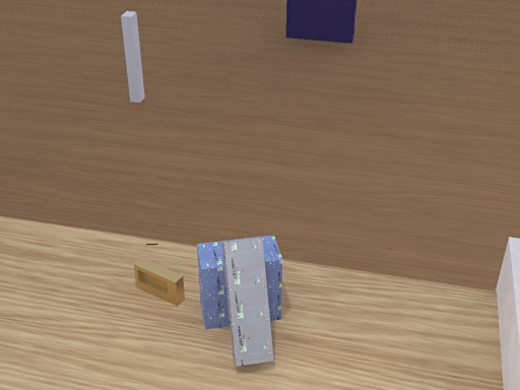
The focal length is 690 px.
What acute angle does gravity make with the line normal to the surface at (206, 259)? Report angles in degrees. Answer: 1°
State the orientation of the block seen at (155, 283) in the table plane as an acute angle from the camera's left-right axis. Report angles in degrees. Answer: 32°
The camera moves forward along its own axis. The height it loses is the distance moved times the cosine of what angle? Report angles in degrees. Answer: 57°
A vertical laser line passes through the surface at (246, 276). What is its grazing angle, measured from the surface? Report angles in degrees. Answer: 30°
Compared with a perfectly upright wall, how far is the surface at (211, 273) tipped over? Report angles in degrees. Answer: 1°
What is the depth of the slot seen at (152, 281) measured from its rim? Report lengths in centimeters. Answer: 1.0 centimetres
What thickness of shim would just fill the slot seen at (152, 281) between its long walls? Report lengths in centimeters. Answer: 2.8 centimetres
